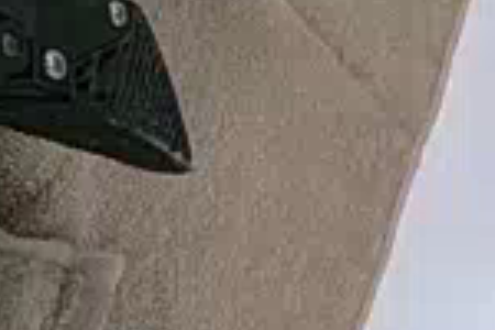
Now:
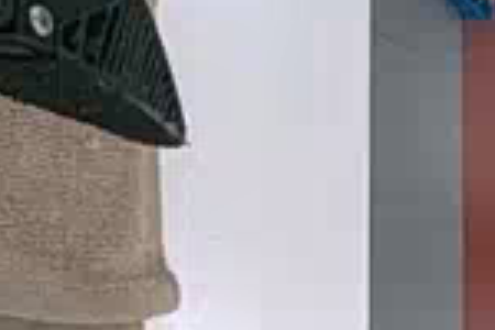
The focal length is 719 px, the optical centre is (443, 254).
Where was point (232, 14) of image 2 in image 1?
out of view
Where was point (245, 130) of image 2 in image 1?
out of view
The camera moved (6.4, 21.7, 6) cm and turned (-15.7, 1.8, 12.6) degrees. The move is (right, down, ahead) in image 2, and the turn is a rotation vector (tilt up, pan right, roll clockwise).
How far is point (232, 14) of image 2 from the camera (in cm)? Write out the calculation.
In image 1: out of view, so can't triangulate
Depth by eye ~ 31.8 cm
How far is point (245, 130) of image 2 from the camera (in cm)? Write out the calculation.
In image 1: out of view, so can't triangulate
Depth by eye ~ 32.2 cm
